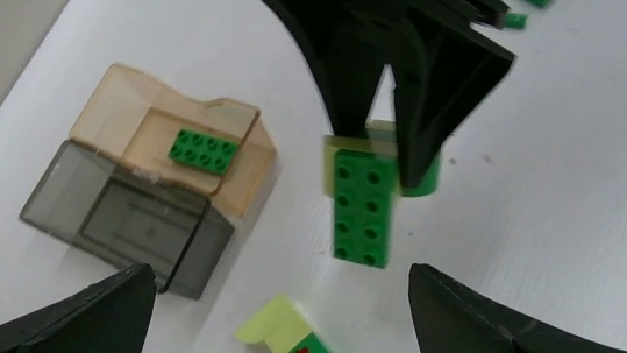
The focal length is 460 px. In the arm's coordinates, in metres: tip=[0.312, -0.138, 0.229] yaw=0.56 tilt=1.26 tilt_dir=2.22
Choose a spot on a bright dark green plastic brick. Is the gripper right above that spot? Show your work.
Bright dark green plastic brick: at (205, 153)
Going straight down, the gripper lands at: (360, 342)
Error right in the picture ≈ -0.129 m
Error up in the picture ≈ 0.168 m
Picture right, in the arm's axes = (cos(yaw), sin(yaw)) = (cos(0.56), sin(0.56)) = (0.847, 0.531)
Picture up, in the arm's axes = (-sin(yaw), cos(yaw)) = (-0.531, 0.847)
Move = error right * picture right + error up * picture up = -0.129 * (0.847, 0.531) + 0.168 * (-0.531, 0.847) = (-0.198, 0.074) m
Target = tip + move = (0.312, -0.138) + (-0.198, 0.074) = (0.114, -0.064) m
Distance to move = sqrt((-0.198)^2 + 0.074^2) = 0.211 m
Lined up (within 0.02 m)? 0.211 >= 0.02, so no
